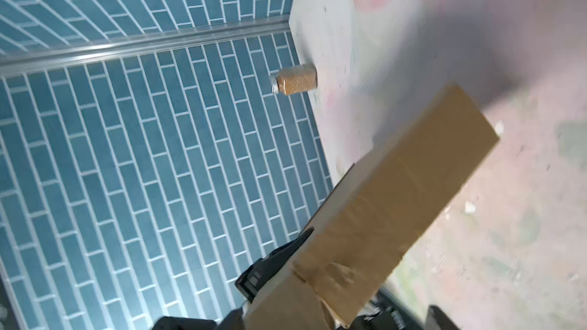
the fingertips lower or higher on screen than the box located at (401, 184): Lower
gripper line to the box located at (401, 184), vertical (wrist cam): 0.3 in up
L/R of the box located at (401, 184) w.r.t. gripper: Right
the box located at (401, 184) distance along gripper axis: 3.3 in
